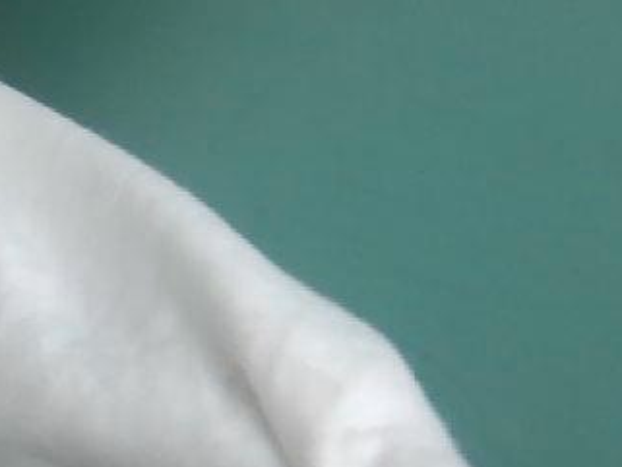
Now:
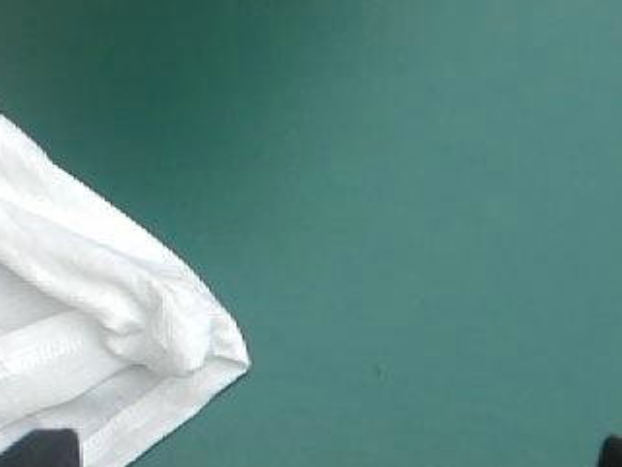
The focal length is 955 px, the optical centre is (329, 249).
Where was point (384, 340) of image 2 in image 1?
[263, 174]
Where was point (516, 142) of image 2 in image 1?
out of view
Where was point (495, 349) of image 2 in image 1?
[406, 183]
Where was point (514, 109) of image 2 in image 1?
out of view
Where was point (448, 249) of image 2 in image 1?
[347, 51]
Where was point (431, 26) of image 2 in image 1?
out of view
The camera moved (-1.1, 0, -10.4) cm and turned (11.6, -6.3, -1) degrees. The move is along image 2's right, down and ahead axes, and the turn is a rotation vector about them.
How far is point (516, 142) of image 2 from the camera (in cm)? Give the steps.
In image 1: out of view, so can't triangulate
Depth by eye ≈ 47.2 cm
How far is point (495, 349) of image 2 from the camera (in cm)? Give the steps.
In image 1: (406, 183)
Lens distortion: small
Without the rotation = (406, 183) rotated by (-11.6, 6.3, 1) degrees = (514, 380)
Disparity in y = 380 − 349 = 31 px
Pixels from centre = 380 − 249 = 131 px
Depth = (focal length × move down − pixels from centre × move ahead) ÷ disparity = (955 × 0 − 131 × (-10.4)) ÷ 31 = (0 − (-1362.4)) ÷ 31 = 1362.4 ÷ 31 = 43.9 cm
